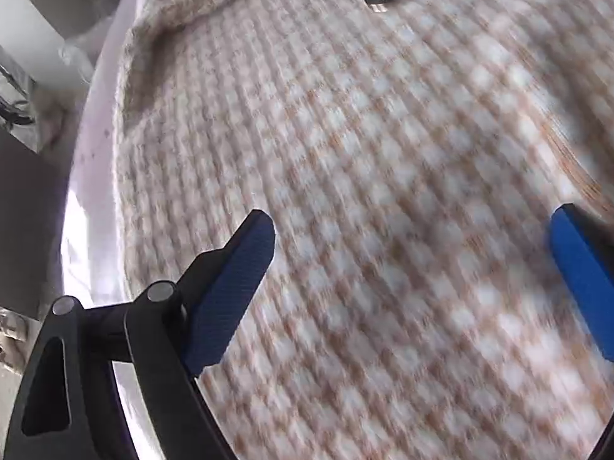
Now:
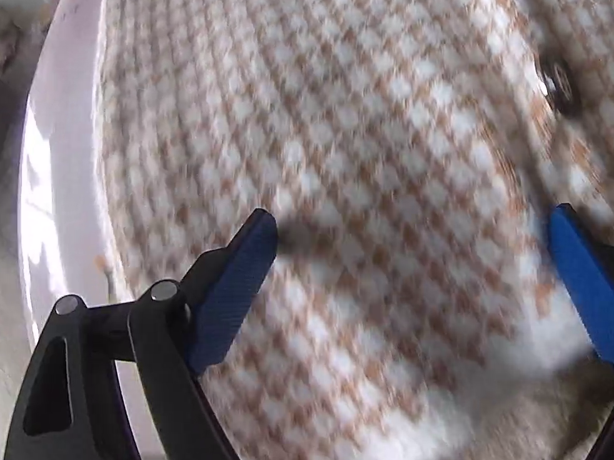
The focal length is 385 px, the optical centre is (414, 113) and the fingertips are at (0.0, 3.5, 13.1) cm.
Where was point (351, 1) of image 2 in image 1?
[393, 198]
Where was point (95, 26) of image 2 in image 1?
[111, 192]
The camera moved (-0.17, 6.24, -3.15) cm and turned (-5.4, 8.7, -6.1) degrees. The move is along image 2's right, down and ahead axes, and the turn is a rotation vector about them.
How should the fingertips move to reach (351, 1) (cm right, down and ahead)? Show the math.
In image 1: (393, 198)
Lens distortion: small
Without the rotation = (393, 198) rotated by (5.4, -8.7, 6.1) degrees = (327, 156)
Parallax in y = 156 - 1 = 155 px
Pixels from centre = 156 - 113 = 43 px
Depth = (focal length * move down - pixels from centre * move ahead) / parallax = (385 * 6.24 - 43 * (-3.15)) / 155 = (2402.4 - (-135.45)) / 155 = 2537.85 / 155 = 16.4 cm
Right of the camera ≈ -2.8 cm
Down from the camera ≈ -4.9 cm
From the fingertips = (right, down, depth) - fingertips = (-2.8, -4.9, 16.4) - (0.0, 3.5, 13.1) = (-2.8, -8.4, 3.3) cm
Would closing now pinch that exact spot? no
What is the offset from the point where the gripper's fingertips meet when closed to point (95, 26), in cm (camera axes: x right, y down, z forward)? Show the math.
In image 1: (111, 192)
Lens distortion: too large to triangulate
Depth by eye ≈ 18.5 cm
Right of the camera ≈ -21.2 cm
Down from the camera ≈ -5.7 cm
From the fingertips = (right, down, depth) - fingertips = (-21.2, -5.7, 18.5) - (0.0, 3.5, 13.1) = (-21.2, -9.2, 5.4) cm
Would closing now pinch that exact spot? no
